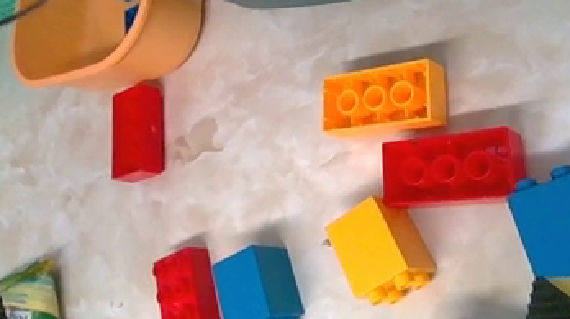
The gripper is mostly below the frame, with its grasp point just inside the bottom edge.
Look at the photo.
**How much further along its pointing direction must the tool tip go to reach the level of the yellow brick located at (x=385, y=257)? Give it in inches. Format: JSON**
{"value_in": 6.4}

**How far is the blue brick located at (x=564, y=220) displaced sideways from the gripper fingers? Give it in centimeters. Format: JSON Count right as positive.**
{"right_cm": 11.9}

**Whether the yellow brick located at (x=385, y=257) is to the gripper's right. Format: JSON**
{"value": true}

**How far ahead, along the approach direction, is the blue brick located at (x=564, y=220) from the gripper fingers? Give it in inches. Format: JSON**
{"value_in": 5.3}

